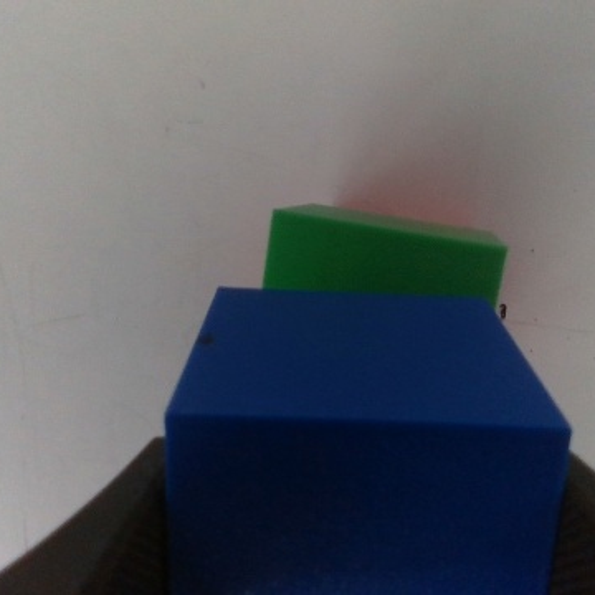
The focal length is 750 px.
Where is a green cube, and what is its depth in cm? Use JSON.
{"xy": [384, 257], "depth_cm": 17.7}
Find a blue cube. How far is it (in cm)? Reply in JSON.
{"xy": [369, 432], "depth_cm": 10.1}
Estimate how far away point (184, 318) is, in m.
0.26
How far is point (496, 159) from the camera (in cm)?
24.7
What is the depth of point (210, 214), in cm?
25.1
